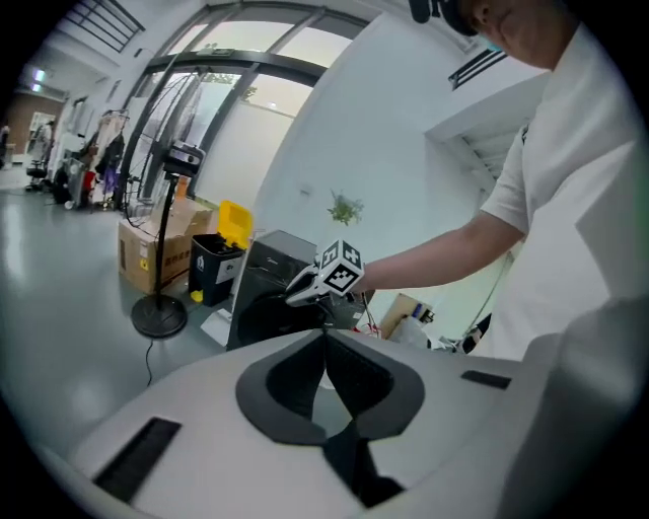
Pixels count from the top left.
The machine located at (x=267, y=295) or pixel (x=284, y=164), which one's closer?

the machine located at (x=267, y=295)

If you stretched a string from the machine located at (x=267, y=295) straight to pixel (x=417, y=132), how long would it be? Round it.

194 centimeters

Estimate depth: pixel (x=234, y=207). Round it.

117 centimeters

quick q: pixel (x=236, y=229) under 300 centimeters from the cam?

yes

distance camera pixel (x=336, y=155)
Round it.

119 centimeters

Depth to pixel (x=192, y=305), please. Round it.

101 centimeters

